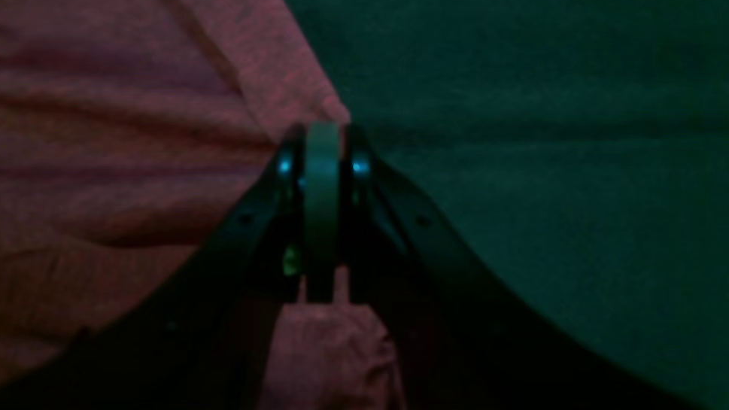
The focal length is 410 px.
> Is the spot at (320, 3) further back in the scene than the spot at (224, 237)? Write 1 for yes and 0 for no.
1
> The spot at (179, 101) and the spot at (396, 158): which of them is farther from the lens?
The spot at (396, 158).
> Measure the spot at (351, 357) to the spot at (179, 101), straight line. Give it in cm.
Approx. 10.7cm.
> Would you say the spot at (351, 357) sits under 20cm away from the camera? Write 1 for yes and 0 for no.
1
> Range to the spot at (379, 131) (cm)?
Approx. 15.9cm.
